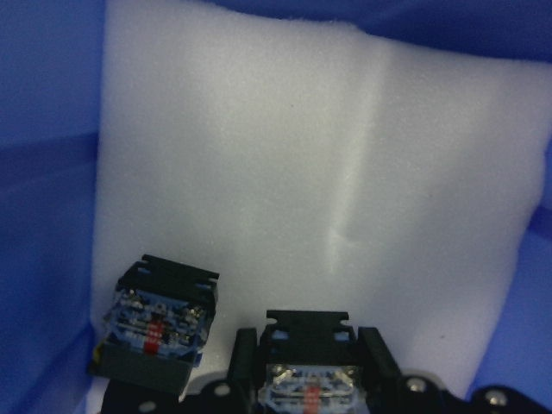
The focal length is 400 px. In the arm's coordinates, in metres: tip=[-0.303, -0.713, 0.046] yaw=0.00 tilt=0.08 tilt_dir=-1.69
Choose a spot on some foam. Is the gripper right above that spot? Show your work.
Foam: pixel (336, 167)
Spot straight below the gripper: (307, 351)
Offset right in the picture: about 0.014 m
Offset up in the picture: about 0.071 m
Picture right, in the arm's axes = (cos(yaw), sin(yaw)) = (cos(0.00), sin(0.00)) = (1.000, 0.000)
Picture up, in the arm's axes = (-sin(yaw), cos(yaw)) = (0.000, 1.000)
Move = offset right * picture right + offset up * picture up = 0.014 * (1.000, 0.000) + 0.071 * (0.000, 1.000) = (0.014, 0.071) m
Target = tip + move = (-0.303, -0.713) + (0.014, 0.071) = (-0.289, -0.642) m
Length of the move = sqrt(0.014^2 + 0.071^2) = 0.072 m
Lined up (within 0.02 m)? 0.072 >= 0.02, so no
